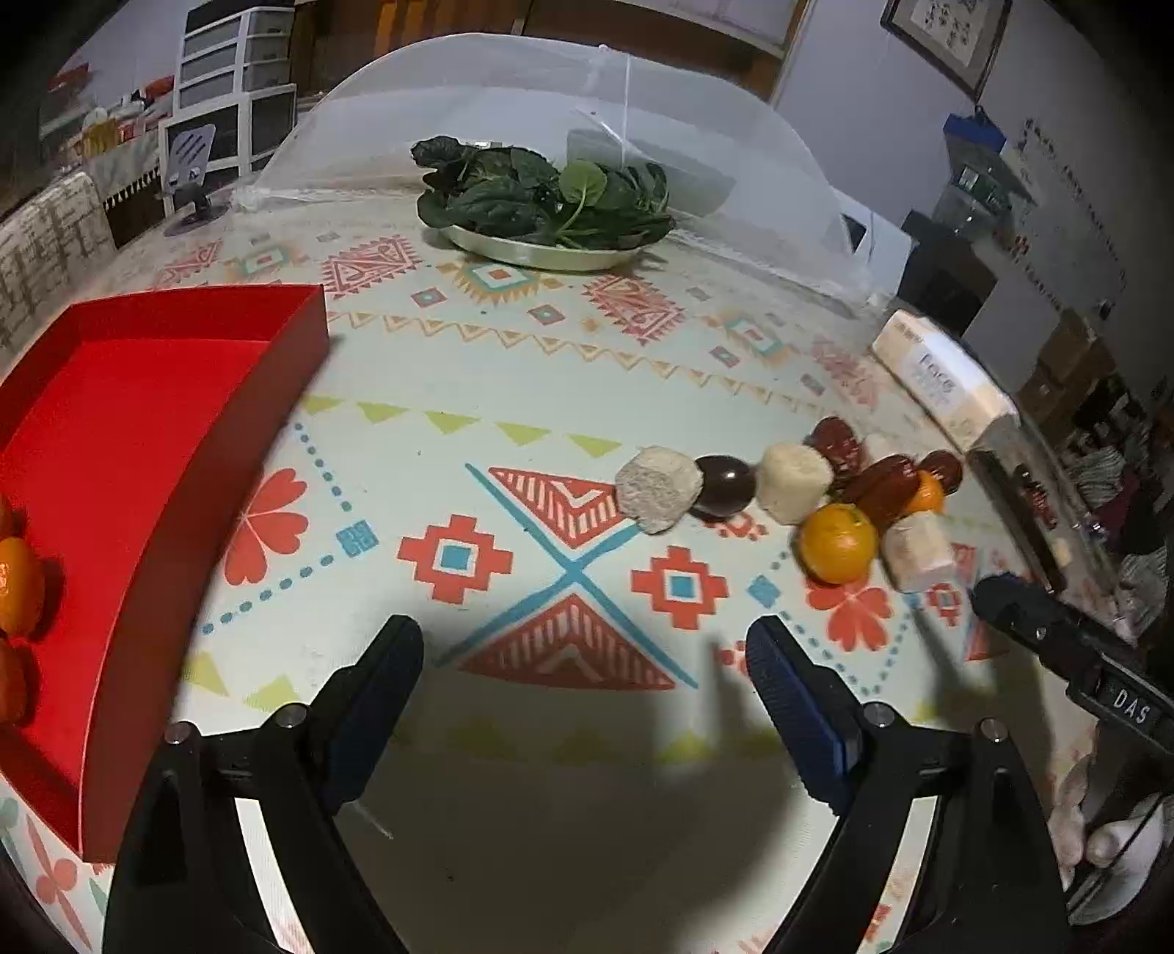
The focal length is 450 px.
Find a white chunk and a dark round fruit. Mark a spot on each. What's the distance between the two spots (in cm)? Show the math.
White chunk: at (658, 485), depth ≈ 15.4 cm
Dark round fruit: at (727, 478), depth ≈ 16.3 cm
Difference across the image ≈ 2.8 cm
Depth difference = 16.3 − 15.4 = 0.9 cm
Distance = √(difference across the image² + depth difference²) = √(2.8² + 0.9²) = 2.9 cm
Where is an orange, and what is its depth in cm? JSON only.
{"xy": [837, 538], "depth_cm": 15.4}
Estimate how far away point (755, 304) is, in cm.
34.1
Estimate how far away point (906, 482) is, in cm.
16.3
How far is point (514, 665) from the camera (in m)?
0.126
